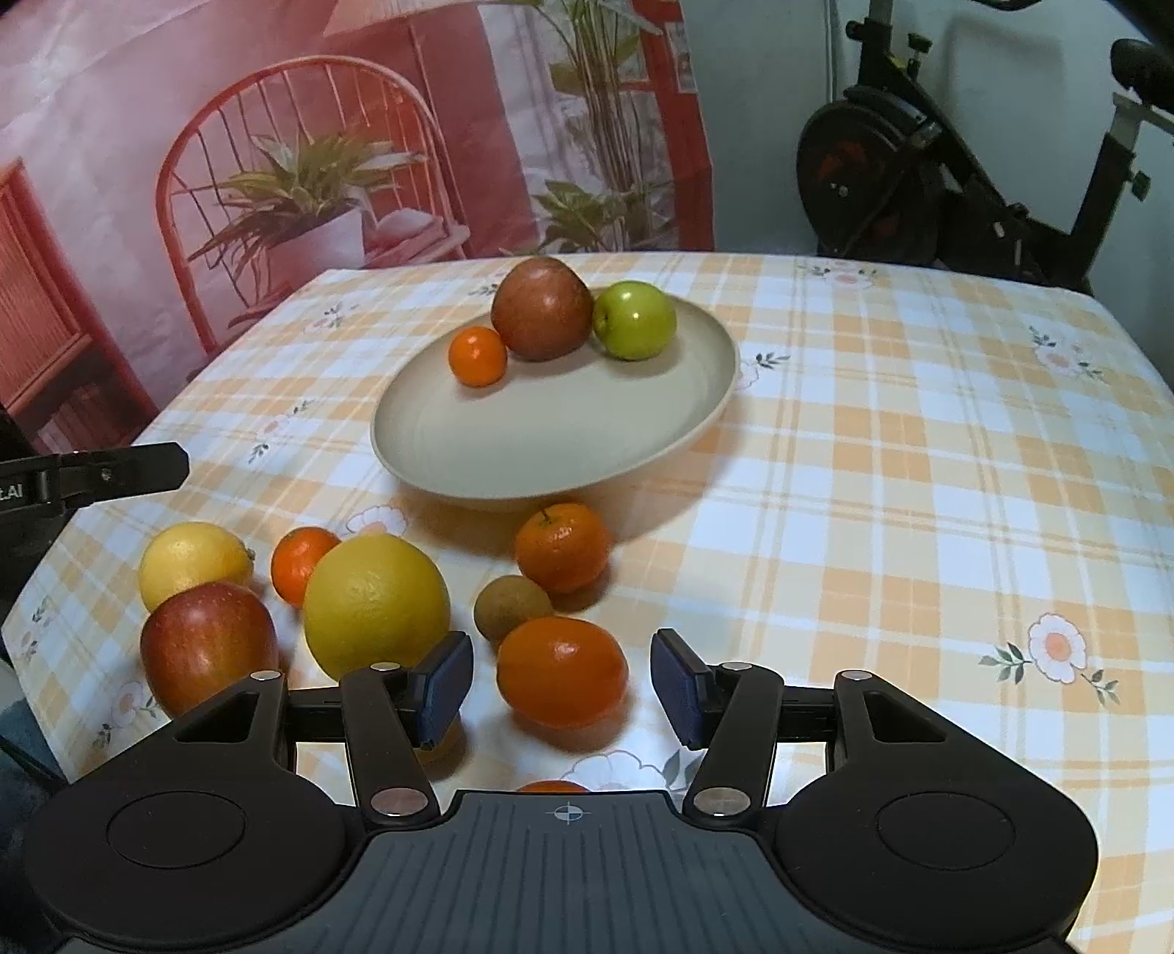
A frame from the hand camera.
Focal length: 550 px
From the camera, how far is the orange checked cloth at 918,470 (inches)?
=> Roughly 8.4 in from the viewpoint.
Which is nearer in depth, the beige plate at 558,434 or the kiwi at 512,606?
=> The kiwi, by the look of it.
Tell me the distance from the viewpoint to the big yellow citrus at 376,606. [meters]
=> 0.172 m.
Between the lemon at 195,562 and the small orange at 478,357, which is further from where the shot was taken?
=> The small orange is further.
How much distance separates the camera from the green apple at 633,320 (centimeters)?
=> Maybe 28.1 cm.
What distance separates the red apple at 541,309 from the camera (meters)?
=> 0.293 m.
